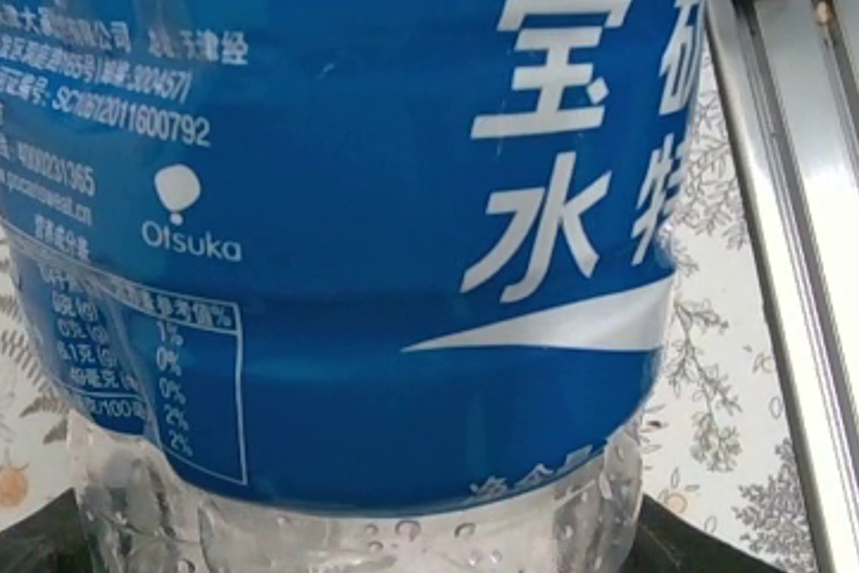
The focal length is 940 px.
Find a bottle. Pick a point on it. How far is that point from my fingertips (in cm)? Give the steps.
Where the fingertips would meet: at (365, 469), depth: about 14.9 cm
Bottle: at (327, 58), depth: about 5.4 cm
Forward = object depth - fingertip depth = 5.4 - 14.9 = -9.5 cm
Right of the fingertips: about -0.3 cm
Down from the fingertips: about -3.6 cm
Total distance = sqrt(forward^2 + right^2 + down^2) = sqrt((-9.5)^2 + (-0.3)^2 + (-3.6)^2) = 10.2 cm
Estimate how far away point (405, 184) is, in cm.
5.7
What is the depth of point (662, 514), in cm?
11.1
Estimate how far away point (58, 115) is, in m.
0.063
